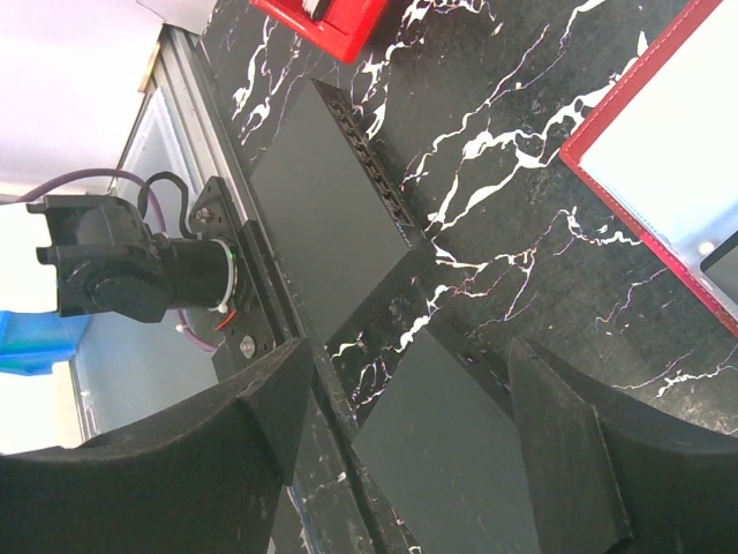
**From the jaws, how far left or right is the bright red bin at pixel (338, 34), in centimeters?**
left 4.8

**how much further forward from fingertips to the bright red bin
Report lengths in centimeters. Digits only.**
26.9

